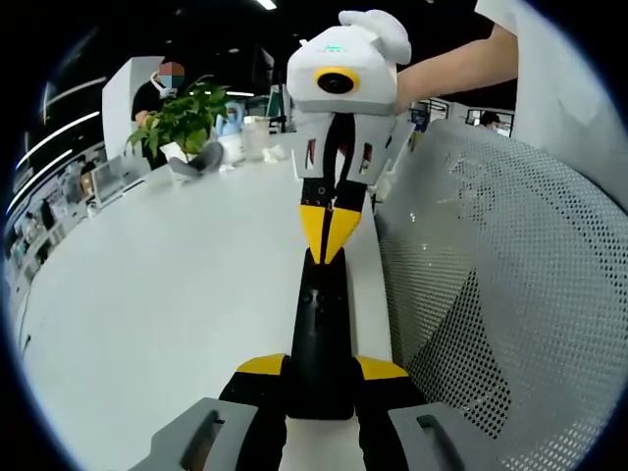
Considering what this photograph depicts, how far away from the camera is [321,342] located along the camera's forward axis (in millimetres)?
123

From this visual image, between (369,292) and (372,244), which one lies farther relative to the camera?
(372,244)

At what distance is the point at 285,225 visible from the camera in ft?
0.858

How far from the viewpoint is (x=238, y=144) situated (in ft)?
1.723

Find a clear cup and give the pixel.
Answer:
(255, 131)

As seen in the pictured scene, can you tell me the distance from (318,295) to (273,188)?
11.11 inches

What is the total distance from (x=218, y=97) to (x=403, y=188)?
23.70 inches

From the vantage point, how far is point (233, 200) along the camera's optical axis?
1.086 ft

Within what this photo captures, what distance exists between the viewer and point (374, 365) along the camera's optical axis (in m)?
0.091

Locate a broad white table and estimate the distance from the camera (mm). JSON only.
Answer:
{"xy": [148, 294], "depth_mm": 161}

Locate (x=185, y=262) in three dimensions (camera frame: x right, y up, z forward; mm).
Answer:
(-164, -8, 204)

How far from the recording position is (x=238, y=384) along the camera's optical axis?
0.241 ft

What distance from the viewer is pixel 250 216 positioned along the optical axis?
283 millimetres

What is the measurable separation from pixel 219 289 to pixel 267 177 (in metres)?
0.329

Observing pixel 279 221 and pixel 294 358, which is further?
pixel 279 221

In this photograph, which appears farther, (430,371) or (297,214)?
(297,214)

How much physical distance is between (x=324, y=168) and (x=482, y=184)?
5.17 inches

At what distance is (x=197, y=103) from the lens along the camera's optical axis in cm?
37.4

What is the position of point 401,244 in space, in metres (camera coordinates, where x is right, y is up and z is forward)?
(0.081, 0.012, 0.211)

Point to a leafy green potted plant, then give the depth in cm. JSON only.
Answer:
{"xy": [182, 119], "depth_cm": 38.3}
